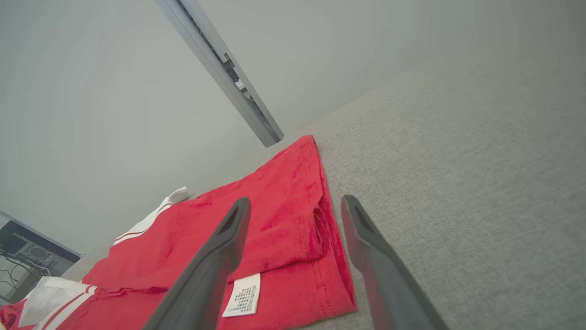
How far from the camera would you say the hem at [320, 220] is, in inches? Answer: Around 7.1 in.
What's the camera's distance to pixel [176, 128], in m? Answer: Around 0.647 m.
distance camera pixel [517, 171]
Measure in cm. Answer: Around 14.3 cm.
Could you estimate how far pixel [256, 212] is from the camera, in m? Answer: Around 0.240 m.
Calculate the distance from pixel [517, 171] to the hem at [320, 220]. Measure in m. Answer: Around 0.136 m.
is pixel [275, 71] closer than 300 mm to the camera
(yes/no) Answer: No.
